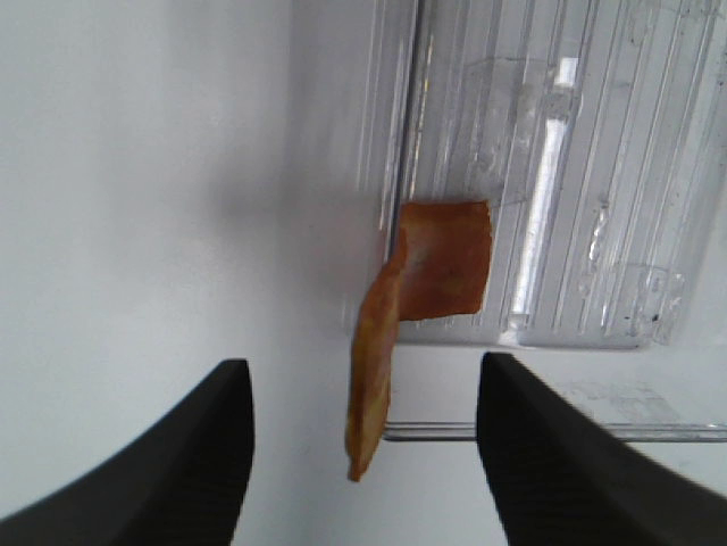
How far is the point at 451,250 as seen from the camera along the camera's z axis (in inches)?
7.86

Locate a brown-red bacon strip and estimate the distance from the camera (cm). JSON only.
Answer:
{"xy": [440, 258], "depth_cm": 20.0}

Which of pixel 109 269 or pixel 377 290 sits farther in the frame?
pixel 109 269

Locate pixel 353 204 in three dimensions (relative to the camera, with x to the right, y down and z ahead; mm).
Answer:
(-3, -15, 196)

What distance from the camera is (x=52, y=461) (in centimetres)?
20.4

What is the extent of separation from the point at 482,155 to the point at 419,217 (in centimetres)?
3.1

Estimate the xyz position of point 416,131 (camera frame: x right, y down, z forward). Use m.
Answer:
(0.019, -0.040, 0.192)

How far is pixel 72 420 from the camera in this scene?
0.201 m

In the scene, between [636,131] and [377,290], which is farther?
[636,131]

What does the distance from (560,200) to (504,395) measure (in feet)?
0.406

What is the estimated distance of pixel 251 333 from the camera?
0.203 metres

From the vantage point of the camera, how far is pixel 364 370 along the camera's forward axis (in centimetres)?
11.3

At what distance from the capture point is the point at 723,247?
0.224 metres

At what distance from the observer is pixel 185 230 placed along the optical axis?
0.189 meters

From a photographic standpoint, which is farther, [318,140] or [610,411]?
[610,411]

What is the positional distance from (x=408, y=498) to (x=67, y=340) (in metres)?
0.146

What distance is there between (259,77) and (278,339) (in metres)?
0.091

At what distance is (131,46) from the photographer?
171mm
